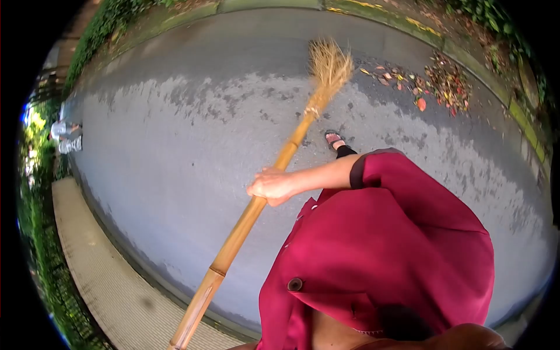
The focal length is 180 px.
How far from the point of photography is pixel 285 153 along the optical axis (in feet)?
1.466

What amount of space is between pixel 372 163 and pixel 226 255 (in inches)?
11.37

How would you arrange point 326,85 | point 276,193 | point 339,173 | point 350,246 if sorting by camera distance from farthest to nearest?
point 326,85 → point 276,193 → point 339,173 → point 350,246

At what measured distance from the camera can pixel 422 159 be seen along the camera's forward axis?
999 millimetres

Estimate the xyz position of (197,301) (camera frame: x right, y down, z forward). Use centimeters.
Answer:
(-16.1, 20.1, 22.9)

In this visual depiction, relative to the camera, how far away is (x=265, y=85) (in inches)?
44.05

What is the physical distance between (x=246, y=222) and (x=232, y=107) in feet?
3.727

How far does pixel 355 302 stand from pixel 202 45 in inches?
76.72

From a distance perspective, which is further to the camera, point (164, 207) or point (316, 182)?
point (164, 207)

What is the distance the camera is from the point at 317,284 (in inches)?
7.13

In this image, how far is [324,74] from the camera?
759 mm

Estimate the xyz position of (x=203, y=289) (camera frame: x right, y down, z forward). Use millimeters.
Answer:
(-153, 182, 243)

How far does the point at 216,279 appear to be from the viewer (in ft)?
0.859

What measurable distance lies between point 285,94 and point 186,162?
3.352 ft

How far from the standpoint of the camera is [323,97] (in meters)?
0.618

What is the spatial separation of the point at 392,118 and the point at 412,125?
0.155 m

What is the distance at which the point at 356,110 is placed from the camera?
1044 millimetres

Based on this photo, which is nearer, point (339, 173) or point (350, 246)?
point (350, 246)

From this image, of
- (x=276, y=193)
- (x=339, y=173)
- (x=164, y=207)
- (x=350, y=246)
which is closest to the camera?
(x=350, y=246)

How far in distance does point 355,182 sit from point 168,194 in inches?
74.99

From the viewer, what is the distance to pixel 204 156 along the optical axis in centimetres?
133.3

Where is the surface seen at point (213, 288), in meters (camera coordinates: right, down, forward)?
(-0.136, 0.181, 0.252)

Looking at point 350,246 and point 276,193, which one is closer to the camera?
point 350,246
